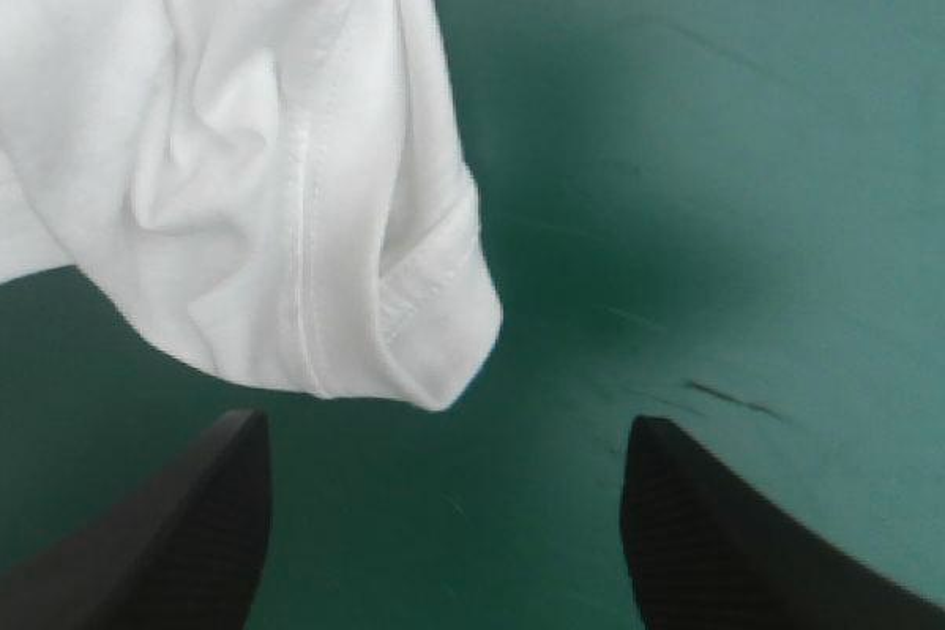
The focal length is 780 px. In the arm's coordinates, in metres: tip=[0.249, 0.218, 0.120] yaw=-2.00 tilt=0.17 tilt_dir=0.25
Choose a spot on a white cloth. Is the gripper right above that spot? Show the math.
White cloth: at (199, 112)
Spot straight below the gripper: (461, 397)
Offset right in the image ≈ -0.044 m
Offset up in the image ≈ 0.053 m
Image right, in the arm's axes = (cos(yaw), sin(yaw)) = (cos(-2.00), sin(-2.00)) = (-0.416, -0.909)
Image up, in the arm's axes = (-sin(yaw), cos(yaw)) = (0.909, -0.416)
Move = offset right × image right + offset up × image up = -0.044 × (-0.416, -0.909) + 0.053 × (0.909, -0.416) = (0.066, 0.018) m
Target = tip + move = (0.249, 0.218) + (0.066, 0.018) = (0.315, 0.236) m
Length of the move = √(0.066² + 0.018²) = 0.068 m
Lined up (within 0.02 m)? 0.068 ≥ 0.02, so no
